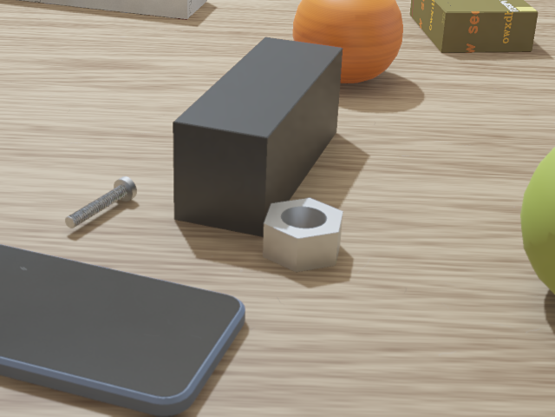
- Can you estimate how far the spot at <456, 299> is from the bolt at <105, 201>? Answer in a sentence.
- In the real scene, the bolt at <105, 201> and the spot at <456, 299> are separated by 166 millimetres, point to point.
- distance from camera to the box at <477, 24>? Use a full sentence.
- The distance between the camera and the box at <477, 24> comes out to 676 millimetres.
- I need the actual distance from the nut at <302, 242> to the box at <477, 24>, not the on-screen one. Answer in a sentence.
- The direct distance between the nut at <302, 242> and the box at <477, 24> works out to 316 millimetres.
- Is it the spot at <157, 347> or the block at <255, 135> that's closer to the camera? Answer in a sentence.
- Of the spot at <157, 347> and the block at <255, 135>, the one in front from the camera's view is the spot at <157, 347>.
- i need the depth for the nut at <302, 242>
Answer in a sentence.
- The distance between the lens and the nut at <302, 242> is 420 millimetres.
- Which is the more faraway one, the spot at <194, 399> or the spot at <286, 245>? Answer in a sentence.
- Of the pair the spot at <194, 399> and the spot at <286, 245>, the one farther out is the spot at <286, 245>.
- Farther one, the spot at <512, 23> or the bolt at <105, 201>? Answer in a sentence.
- Comparing how far the spot at <512, 23> and the bolt at <105, 201> are from the camera, the farther is the spot at <512, 23>.
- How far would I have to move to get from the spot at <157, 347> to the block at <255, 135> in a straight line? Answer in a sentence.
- The Euclidean distance from the spot at <157, 347> to the block at <255, 135> measures 111 millimetres.
